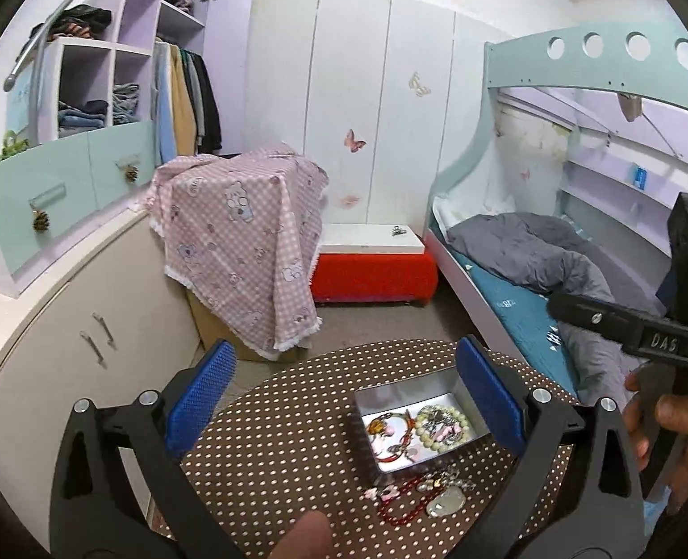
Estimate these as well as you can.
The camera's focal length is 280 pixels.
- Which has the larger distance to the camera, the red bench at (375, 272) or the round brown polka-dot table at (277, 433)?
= red bench
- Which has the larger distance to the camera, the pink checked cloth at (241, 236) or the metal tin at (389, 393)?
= pink checked cloth
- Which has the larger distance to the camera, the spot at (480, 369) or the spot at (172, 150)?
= spot at (172, 150)
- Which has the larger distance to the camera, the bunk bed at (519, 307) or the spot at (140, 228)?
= bunk bed at (519, 307)
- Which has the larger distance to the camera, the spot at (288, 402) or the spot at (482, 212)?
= spot at (482, 212)
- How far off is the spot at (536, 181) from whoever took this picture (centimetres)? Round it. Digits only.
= 154
